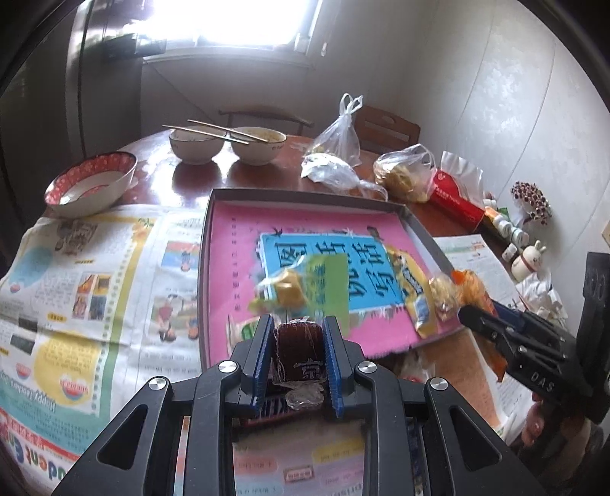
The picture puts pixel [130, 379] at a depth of 5.3in.
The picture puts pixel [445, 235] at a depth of 16.7in.
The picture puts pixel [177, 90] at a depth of 33.2in.
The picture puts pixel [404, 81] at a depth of 41.0in.
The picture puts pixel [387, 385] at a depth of 2.7in.
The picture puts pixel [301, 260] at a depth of 8.4in.
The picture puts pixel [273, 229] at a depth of 11.2in.
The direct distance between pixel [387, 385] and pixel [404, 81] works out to 64.3in.
